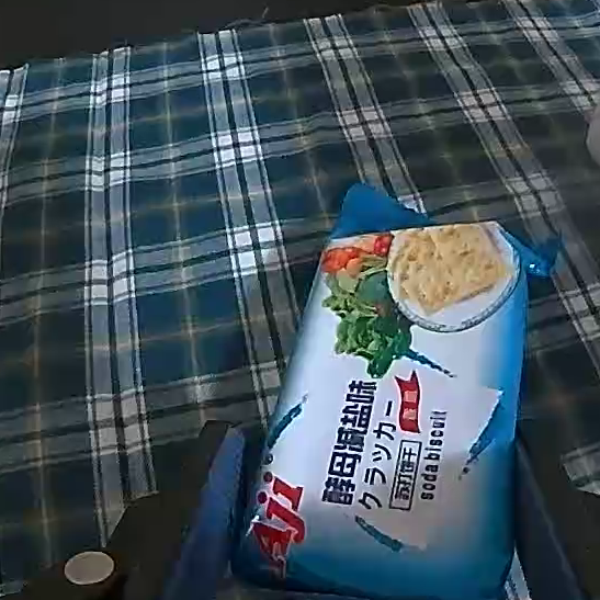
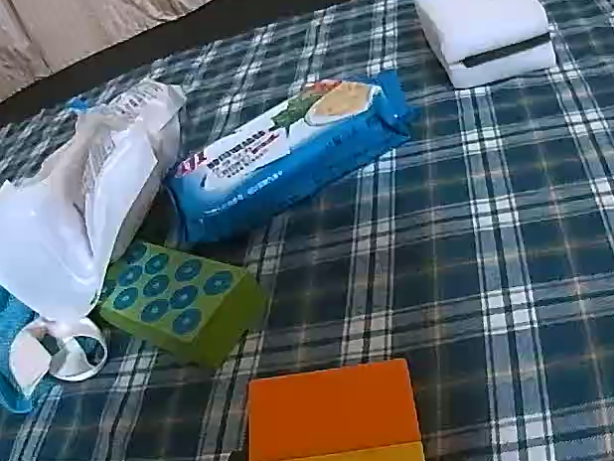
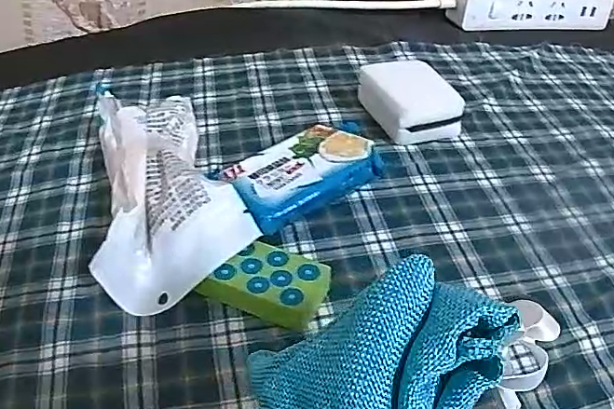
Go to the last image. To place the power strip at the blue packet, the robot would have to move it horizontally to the left in the image.
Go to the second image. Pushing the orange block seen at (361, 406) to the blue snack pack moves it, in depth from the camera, farther
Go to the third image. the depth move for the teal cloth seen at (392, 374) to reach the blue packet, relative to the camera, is farther
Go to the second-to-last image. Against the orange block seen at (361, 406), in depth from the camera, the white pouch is farther.
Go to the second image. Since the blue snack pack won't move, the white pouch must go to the right in the image to meet it.
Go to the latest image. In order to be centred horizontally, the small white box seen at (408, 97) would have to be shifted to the left.
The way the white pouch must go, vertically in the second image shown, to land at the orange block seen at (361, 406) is down.
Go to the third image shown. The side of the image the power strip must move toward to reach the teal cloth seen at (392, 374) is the left.
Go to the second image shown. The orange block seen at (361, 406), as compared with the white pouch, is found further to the right in the image.
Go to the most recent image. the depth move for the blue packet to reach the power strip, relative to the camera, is farther
